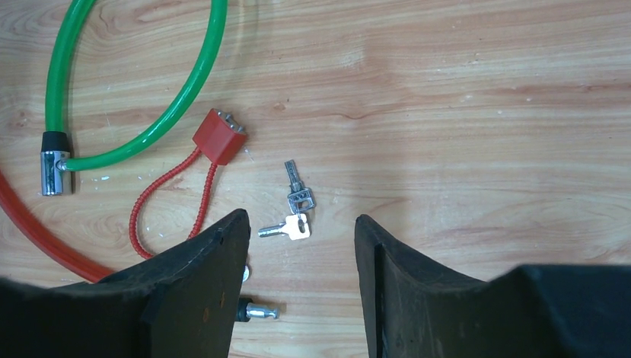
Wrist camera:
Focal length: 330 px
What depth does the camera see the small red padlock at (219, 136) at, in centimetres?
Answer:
It's roughly 24.4 centimetres from the lens.
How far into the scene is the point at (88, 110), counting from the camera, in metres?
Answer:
Looks like 0.303 metres.
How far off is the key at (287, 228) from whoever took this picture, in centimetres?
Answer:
The camera is 24.6 centimetres from the key at (287, 228).
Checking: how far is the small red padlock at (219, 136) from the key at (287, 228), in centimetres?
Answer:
Around 8.5 centimetres.
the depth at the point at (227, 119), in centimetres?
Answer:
It's 25.4 centimetres away.
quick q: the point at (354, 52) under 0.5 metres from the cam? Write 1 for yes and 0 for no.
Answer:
1
